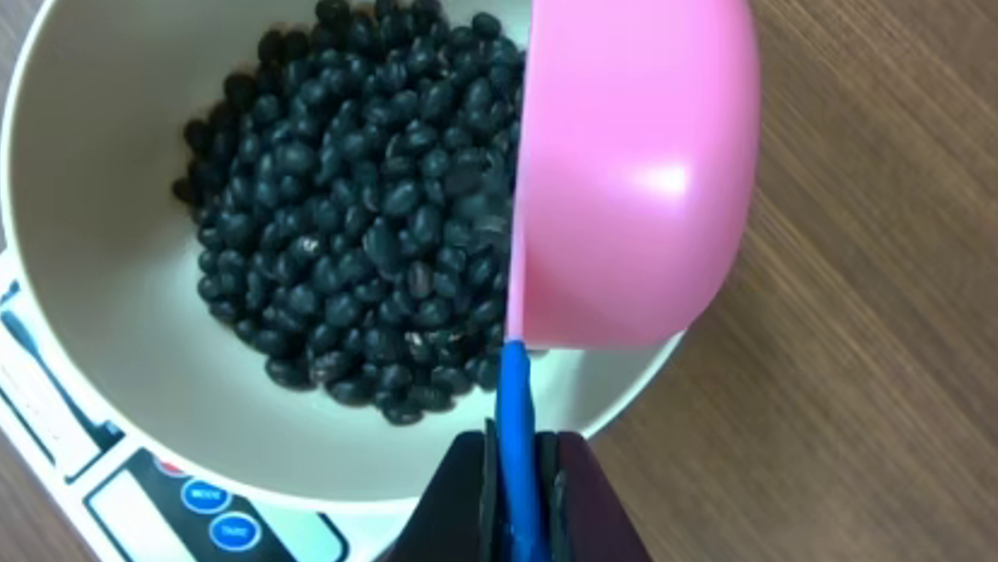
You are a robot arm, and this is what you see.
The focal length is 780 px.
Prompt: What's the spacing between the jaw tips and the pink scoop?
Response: approximately 1.8 in

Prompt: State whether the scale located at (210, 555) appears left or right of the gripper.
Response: left

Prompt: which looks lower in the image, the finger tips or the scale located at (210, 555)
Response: the scale located at (210, 555)

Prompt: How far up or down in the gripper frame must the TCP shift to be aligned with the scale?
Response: 5.1 in down

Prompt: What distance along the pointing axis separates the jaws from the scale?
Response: approximately 3.7 in

